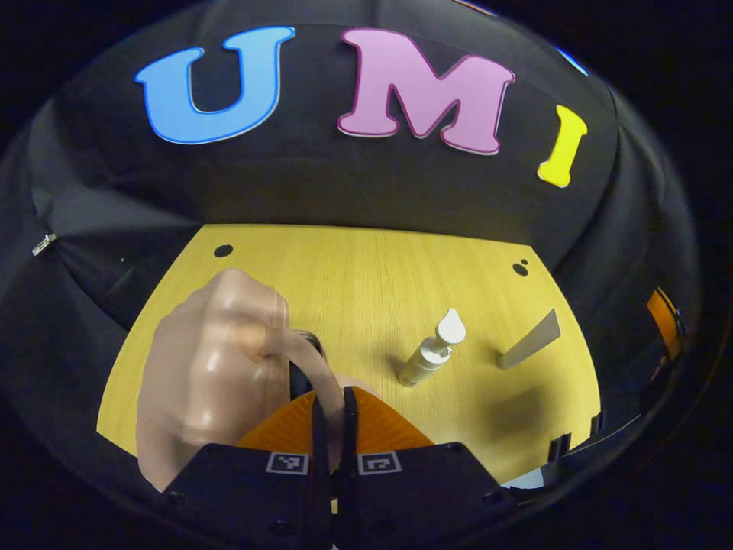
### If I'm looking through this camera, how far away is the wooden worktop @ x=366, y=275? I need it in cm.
It's about 55.6 cm away.

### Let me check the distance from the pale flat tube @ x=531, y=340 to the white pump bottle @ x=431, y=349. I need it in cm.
~19.7 cm

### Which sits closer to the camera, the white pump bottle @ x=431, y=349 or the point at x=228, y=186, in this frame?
the white pump bottle @ x=431, y=349

